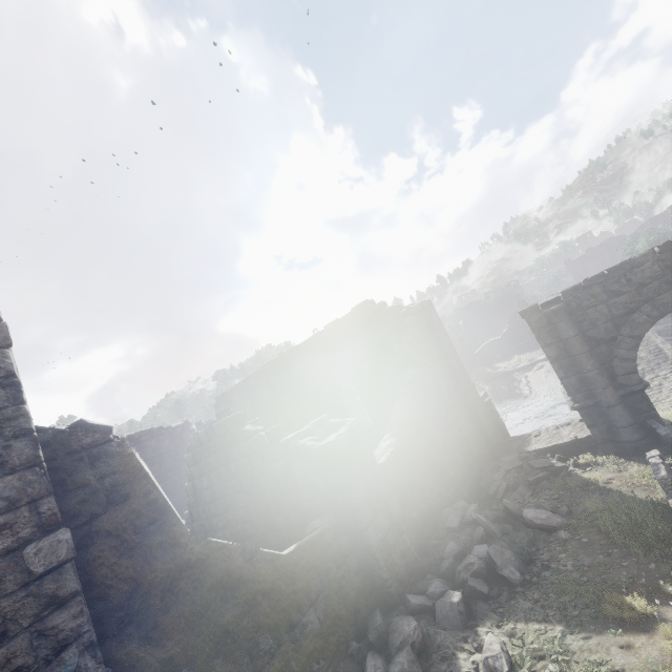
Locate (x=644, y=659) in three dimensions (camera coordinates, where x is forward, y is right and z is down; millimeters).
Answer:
(4289, 3934, 4135)

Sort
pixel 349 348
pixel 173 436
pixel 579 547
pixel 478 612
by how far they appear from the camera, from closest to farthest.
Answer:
1. pixel 478 612
2. pixel 579 547
3. pixel 349 348
4. pixel 173 436

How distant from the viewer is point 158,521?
4543mm

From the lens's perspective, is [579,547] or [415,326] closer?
[579,547]

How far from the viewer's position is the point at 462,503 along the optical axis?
9.62 metres

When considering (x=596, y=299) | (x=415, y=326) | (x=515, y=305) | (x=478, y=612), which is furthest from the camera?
(x=515, y=305)

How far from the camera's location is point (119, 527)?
4.18 metres

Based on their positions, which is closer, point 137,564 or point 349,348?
point 137,564

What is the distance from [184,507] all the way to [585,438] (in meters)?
23.6

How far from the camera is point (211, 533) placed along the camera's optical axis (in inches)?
405

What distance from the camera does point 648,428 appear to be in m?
10.9

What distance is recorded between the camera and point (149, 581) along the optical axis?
416 centimetres

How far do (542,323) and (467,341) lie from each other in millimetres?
47471

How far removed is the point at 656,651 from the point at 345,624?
4.31m

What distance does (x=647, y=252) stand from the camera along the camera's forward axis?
10.7 meters

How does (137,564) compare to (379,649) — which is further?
(379,649)

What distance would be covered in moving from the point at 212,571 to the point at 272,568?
3.36 feet

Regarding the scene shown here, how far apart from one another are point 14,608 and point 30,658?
469 millimetres

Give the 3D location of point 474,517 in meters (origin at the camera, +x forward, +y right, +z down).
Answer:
(8.39, 3.45, 4.52)

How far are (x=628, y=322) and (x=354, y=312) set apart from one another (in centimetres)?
1088

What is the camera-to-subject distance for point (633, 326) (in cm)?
1078

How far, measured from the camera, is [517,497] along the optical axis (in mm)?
10523

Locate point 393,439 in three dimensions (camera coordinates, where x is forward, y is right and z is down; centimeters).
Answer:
(995, 170, 306)
